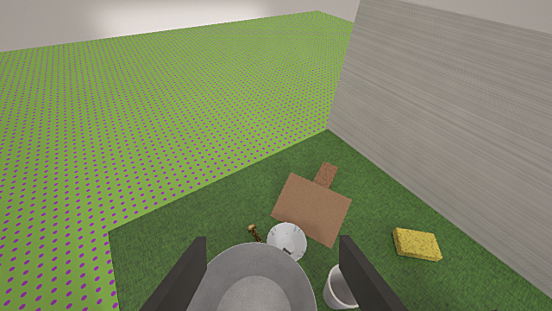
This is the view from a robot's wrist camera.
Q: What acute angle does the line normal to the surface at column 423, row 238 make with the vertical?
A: 0°
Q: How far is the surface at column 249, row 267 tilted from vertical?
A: 20°
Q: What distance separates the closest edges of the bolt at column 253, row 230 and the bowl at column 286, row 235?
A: 2.0 cm
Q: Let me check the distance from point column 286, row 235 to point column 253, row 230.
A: 8.0 cm
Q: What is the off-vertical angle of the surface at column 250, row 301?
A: 90°
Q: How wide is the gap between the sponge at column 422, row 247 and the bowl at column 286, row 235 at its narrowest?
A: 21.1 cm
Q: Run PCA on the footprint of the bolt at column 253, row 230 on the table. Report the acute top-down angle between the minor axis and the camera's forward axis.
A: 56°
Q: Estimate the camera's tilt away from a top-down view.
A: 44°
